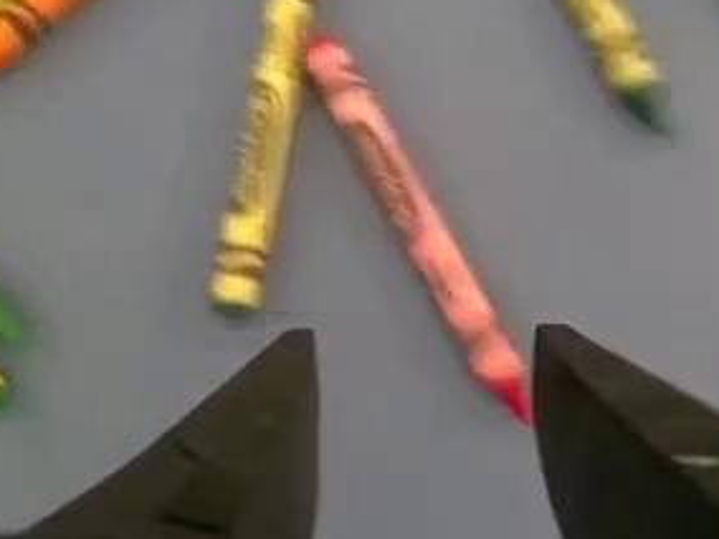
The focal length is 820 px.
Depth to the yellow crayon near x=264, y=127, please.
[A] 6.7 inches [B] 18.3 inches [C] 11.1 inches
A
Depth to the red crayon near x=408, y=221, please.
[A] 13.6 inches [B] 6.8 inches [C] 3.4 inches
B
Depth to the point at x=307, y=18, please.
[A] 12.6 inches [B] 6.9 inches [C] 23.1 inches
B
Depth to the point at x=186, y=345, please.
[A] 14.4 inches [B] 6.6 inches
B
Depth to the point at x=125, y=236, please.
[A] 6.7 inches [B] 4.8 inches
A
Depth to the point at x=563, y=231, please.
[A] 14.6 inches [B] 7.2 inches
B
